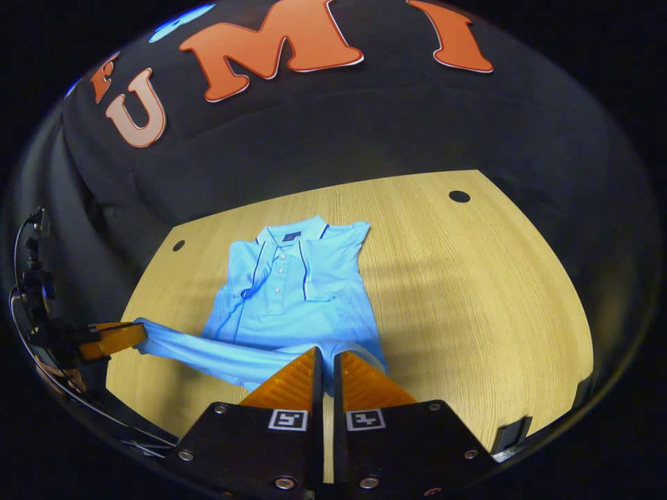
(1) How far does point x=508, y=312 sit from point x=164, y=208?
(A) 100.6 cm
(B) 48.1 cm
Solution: (A)
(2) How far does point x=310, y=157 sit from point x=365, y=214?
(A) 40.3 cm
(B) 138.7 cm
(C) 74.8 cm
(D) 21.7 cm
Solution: (D)
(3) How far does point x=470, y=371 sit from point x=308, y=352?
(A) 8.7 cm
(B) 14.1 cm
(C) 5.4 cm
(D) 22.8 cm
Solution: (D)
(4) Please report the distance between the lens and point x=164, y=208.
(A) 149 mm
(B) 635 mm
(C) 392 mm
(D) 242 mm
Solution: (B)
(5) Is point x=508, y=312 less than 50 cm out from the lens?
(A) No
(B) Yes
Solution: (B)
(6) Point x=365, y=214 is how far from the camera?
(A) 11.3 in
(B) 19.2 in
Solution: (B)
